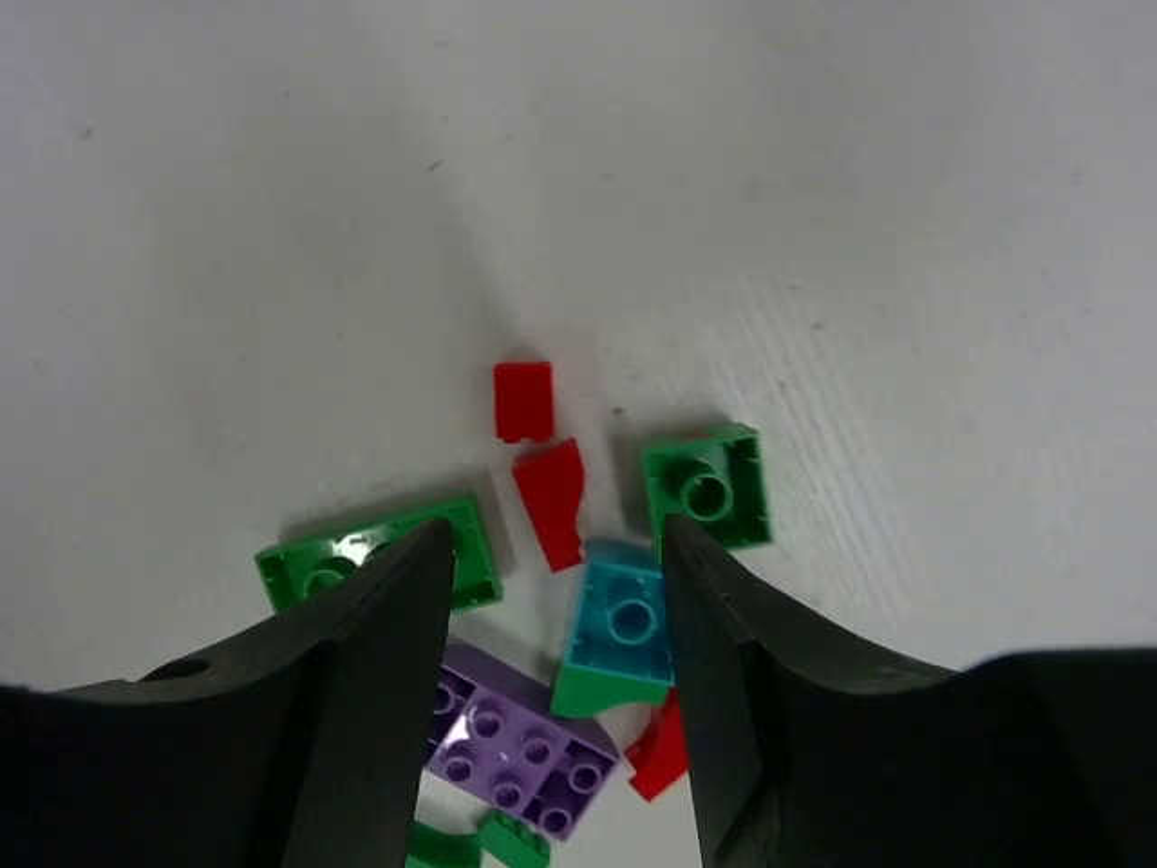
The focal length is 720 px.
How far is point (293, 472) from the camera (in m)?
0.208
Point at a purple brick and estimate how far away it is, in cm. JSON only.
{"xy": [539, 767], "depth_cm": 20.4}
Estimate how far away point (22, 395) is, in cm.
20.3
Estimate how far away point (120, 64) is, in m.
0.190
